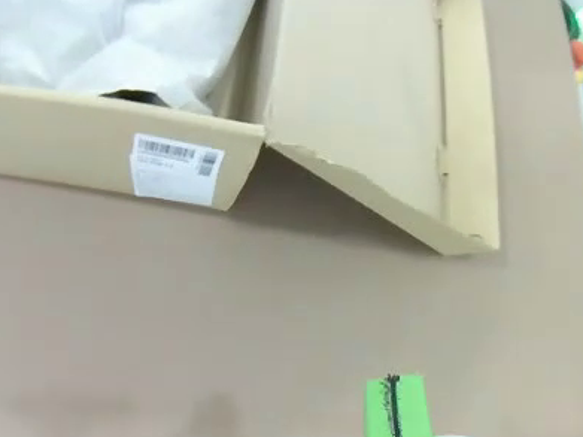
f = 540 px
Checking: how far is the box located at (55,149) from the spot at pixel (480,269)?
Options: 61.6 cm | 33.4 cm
33.4 cm

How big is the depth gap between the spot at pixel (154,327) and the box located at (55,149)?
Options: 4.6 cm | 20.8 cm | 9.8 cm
4.6 cm

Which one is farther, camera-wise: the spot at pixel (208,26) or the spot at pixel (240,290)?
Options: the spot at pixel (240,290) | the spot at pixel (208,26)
the spot at pixel (240,290)

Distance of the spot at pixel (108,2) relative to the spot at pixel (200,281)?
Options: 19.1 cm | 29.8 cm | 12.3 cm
19.1 cm

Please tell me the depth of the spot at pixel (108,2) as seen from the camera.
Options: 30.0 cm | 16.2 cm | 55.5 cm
30.0 cm

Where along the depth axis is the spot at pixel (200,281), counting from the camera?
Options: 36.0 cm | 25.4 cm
36.0 cm

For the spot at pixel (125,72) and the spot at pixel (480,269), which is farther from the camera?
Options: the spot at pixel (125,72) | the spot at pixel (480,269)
the spot at pixel (480,269)

